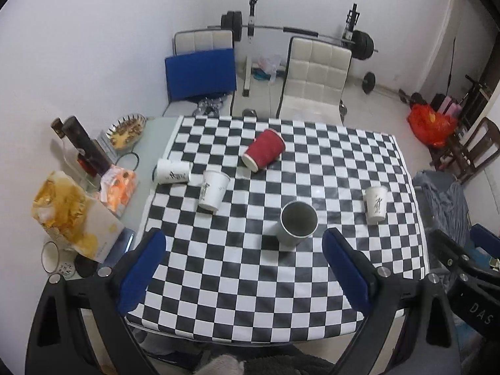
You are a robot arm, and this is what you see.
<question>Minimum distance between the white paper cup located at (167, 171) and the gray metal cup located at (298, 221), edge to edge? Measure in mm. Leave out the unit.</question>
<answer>256</answer>
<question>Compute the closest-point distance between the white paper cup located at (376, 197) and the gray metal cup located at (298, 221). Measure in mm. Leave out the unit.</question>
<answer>192</answer>
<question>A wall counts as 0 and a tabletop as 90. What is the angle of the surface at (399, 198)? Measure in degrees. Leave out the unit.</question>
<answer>90</answer>
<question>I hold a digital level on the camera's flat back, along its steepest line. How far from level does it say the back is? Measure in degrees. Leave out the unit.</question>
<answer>29</answer>
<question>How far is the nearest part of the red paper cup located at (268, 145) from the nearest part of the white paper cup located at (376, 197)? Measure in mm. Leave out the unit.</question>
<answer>276</answer>
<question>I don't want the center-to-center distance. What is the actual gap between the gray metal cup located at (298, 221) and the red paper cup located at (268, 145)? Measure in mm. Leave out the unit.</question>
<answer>146</answer>
